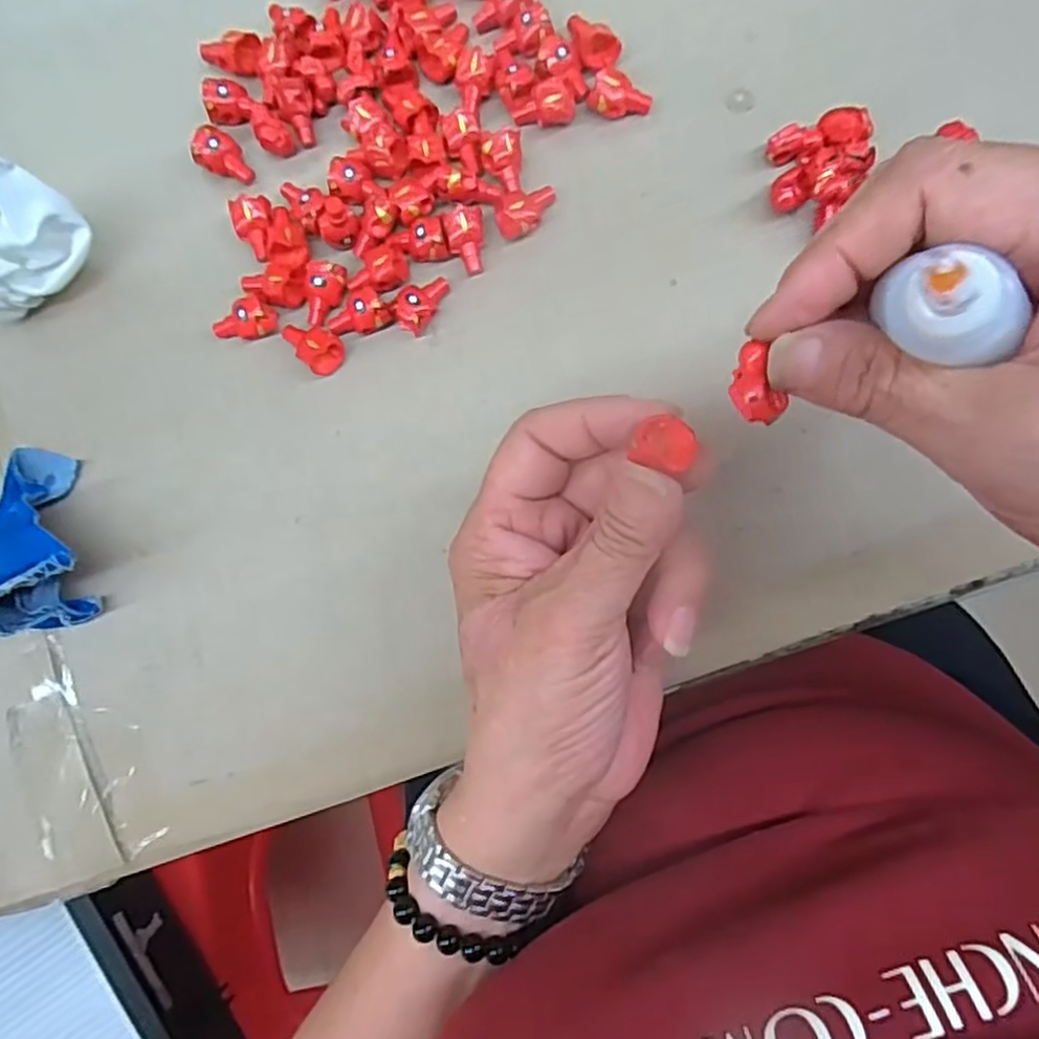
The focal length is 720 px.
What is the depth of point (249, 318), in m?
0.29
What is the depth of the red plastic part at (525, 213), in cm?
29.0
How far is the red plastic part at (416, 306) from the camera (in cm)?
29.2
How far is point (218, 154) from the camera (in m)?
0.29
